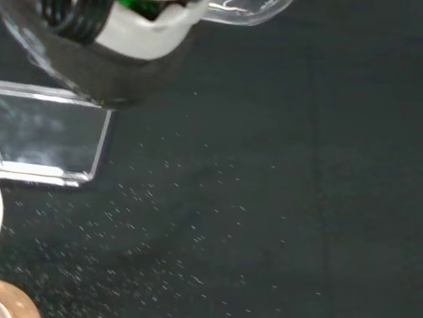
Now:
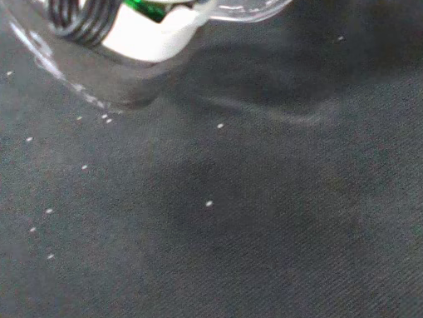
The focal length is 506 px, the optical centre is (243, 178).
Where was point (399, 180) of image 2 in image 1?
[344, 238]
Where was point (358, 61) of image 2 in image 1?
[332, 198]
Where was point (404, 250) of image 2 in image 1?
[345, 259]
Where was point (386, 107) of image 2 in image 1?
[340, 215]
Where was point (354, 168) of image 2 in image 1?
[330, 233]
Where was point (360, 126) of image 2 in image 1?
[332, 220]
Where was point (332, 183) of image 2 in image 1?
[324, 237]
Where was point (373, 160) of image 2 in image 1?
[336, 231]
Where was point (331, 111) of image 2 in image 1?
[323, 213]
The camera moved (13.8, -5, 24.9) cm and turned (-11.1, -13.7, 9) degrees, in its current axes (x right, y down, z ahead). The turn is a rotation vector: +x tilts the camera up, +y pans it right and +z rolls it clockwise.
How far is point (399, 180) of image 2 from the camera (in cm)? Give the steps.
In image 1: (344, 238)
Lens distortion: small
Corrected for the turn = (344, 238) rotated by (11.1, 13.7, -9) degrees = (480, 112)
Shift in x = 480 - 399 = 81 px
Pixels from centre = 480 - 243 = 237 px
Depth = (focal length × move right - pixels from centre × move ahead) / shift = (506 × 13.8 - 237 × 24.9) / 81 = (6982.8 - 5901.3) / 81 = 1081.5 / 81 = 13.4 cm
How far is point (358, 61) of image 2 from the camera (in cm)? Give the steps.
In image 1: (332, 198)
Lens distortion: small
Corrected for the turn = (332, 198) rotated by (11.1, 13.7, -9) degrees = (461, 71)
Shift in x = 461 - 358 = 103 px
Pixels from centre = 461 - 243 = 218 px
Depth = (focal length × move right - pixels from centre × move ahead) / shift = (506 × 13.8 - 218 × 24.9) / 103 = (6982.8 - 5428.2) / 103 = 1554.6 / 103 = 15.1 cm
